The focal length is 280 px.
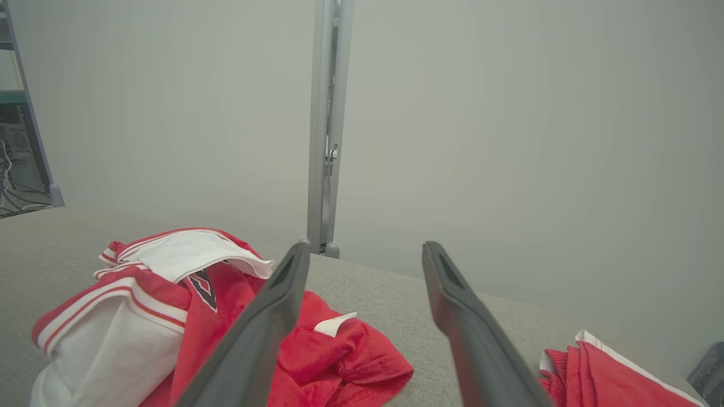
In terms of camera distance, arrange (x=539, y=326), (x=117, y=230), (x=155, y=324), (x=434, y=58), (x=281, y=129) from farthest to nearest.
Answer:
(x=281, y=129) > (x=434, y=58) > (x=117, y=230) > (x=539, y=326) > (x=155, y=324)

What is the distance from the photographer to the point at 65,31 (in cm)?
70.5

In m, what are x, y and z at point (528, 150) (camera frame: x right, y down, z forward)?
(0.330, -0.149, 0.548)

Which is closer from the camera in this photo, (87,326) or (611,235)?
(87,326)

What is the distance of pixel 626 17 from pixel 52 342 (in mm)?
809

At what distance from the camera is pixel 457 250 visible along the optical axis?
0.652 metres

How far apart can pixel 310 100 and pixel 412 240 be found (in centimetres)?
39.5

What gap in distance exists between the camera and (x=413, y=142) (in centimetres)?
60.0

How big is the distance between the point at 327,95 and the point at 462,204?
1.254ft

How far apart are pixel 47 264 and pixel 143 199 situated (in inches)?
23.76

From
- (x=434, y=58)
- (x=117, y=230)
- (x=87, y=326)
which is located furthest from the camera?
(x=434, y=58)

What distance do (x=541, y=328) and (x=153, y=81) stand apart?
0.965 m

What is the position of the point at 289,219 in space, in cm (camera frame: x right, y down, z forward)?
(-18.7, -1.6, 73.4)

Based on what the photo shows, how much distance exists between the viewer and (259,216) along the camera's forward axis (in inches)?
29.70

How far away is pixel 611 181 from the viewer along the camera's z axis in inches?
20.71

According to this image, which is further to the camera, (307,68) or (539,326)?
(307,68)

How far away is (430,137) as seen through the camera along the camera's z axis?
0.587m

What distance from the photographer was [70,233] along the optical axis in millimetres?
403

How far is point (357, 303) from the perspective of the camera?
0.331 meters

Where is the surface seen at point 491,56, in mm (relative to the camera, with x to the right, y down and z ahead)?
(242, -316, 512)

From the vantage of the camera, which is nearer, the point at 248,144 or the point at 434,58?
the point at 434,58

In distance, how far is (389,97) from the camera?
1.908ft

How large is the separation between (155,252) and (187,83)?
611mm
